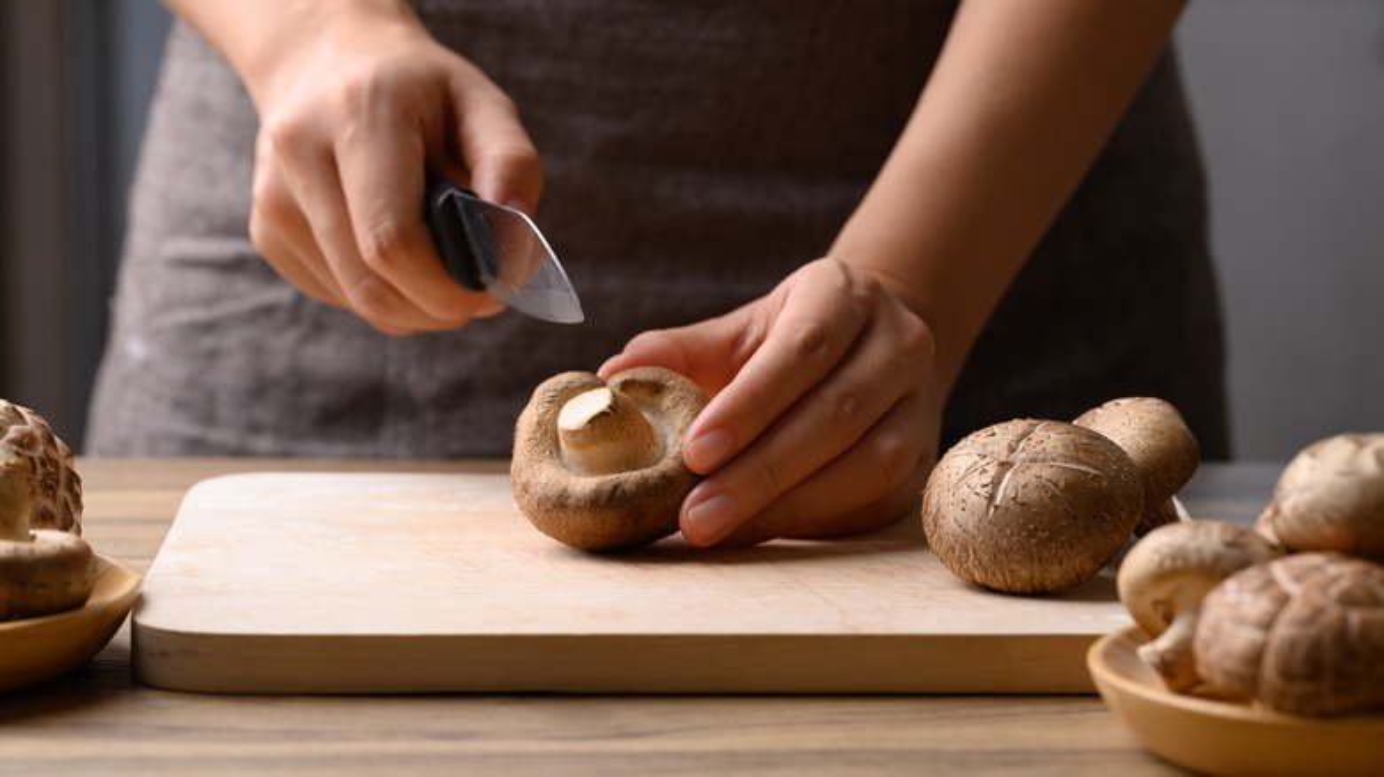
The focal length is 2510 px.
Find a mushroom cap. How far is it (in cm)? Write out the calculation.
Location: (1031, 506)
Edge pixels: (923, 520), (1141, 490)
Apparent span = √((1141 - 923)² + (520 - 490)²) = 220 px
Physical span ≈ 6.1 cm
Depth = focal length · physical span / apparent span = 2510 · 6.1 / 220 = 69.6 cm
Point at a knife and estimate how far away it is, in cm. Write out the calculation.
Location: (499, 254)
Edge pixels: (428, 194), (581, 320)
Apparent span = √((581 - 428)² + (320 - 194)²) = 198 px
Physical span ≈ 6.5 cm
Depth = focal length · physical span / apparent span = 2510 · 6.5 / 198 = 82.4 cm
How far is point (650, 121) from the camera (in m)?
1.021
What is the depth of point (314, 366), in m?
1.066
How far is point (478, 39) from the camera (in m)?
1.022
